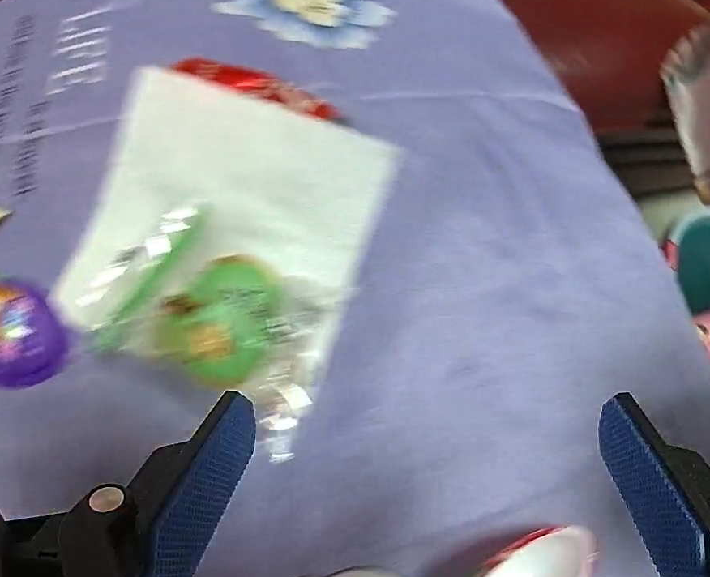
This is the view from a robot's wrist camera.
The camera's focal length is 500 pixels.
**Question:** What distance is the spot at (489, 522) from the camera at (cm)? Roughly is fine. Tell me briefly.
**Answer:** Somewhere near 19 cm.

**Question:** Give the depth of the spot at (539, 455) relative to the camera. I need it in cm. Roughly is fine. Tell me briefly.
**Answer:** Maybe 20 cm.

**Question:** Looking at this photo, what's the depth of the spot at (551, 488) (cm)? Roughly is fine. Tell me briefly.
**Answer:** 20 cm.

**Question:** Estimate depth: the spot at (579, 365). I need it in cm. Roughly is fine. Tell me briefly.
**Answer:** 23 cm from the camera.

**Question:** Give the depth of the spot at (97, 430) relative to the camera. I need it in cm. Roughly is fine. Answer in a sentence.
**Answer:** I'd say 19 cm.

